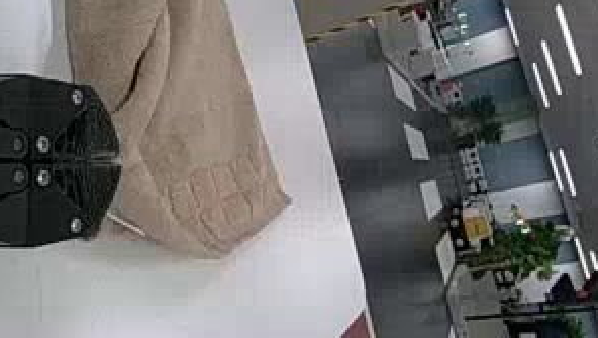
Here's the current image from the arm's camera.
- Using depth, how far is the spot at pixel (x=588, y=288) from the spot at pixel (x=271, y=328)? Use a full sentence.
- The 3D distance between the spot at pixel (x=588, y=288) and the spot at pixel (x=271, y=328) comes to 6.50 meters.
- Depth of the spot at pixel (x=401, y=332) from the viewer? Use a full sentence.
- Looking through the camera, the spot at pixel (x=401, y=332) is about 3.85 meters away.
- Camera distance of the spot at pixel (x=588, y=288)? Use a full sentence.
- In camera coordinates, the spot at pixel (x=588, y=288) has a depth of 5.67 meters.
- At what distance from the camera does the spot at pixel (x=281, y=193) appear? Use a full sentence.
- The spot at pixel (x=281, y=193) lies at roughly 0.48 meters from the camera.
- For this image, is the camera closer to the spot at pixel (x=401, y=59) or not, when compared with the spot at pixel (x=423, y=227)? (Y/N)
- N.
